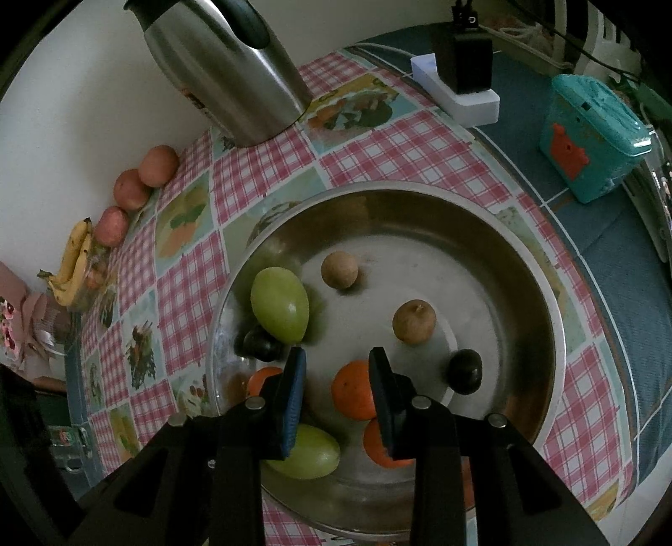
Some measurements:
(1) Measuring distance in pixels from the image's bottom edge, which of the white power strip or the brownish fruit at <414, 321> is farther?
Solution: The white power strip.
(2) If I poke the white power strip on its right side, will it slide toward the centre of the photo?
Solution: Yes.
(3) If this photo were printed on thin paper and viewed from the front, which side would the white power strip be on, left or right?
Solution: Right.
